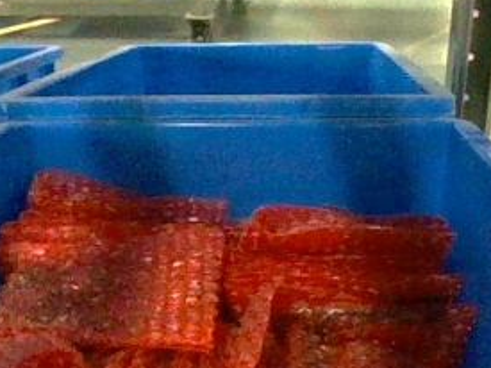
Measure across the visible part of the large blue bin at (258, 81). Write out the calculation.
Real size ~ 35.1 cm
Edge pixels: (38, 81), (434, 81)
Size in the image = 434 - 38 = 396 px
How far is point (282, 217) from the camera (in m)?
0.451
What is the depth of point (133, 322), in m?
0.383
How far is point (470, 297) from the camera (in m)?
0.441
